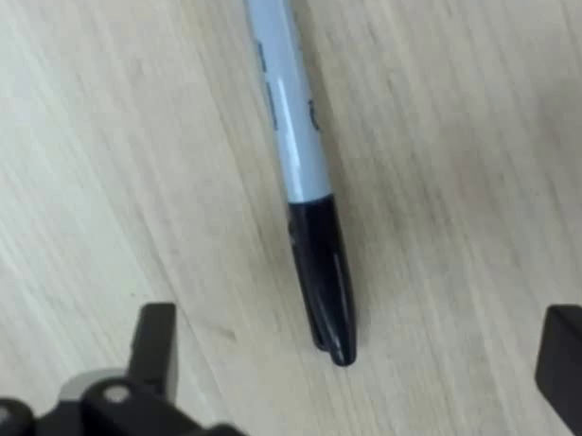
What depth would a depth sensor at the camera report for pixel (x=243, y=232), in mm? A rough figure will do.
The camera is 201 mm from pixel (x=243, y=232).
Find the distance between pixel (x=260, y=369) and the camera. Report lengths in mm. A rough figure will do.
210 mm or so.
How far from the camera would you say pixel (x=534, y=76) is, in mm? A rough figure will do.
Close to 199 mm.
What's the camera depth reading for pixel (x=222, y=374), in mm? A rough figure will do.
It's roughly 209 mm from the lens.
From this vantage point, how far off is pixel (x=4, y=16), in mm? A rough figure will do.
I'd say 183 mm.
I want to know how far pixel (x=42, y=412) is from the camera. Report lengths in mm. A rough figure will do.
206 mm.
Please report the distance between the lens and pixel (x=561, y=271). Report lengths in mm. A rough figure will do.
About 212 mm from the camera.
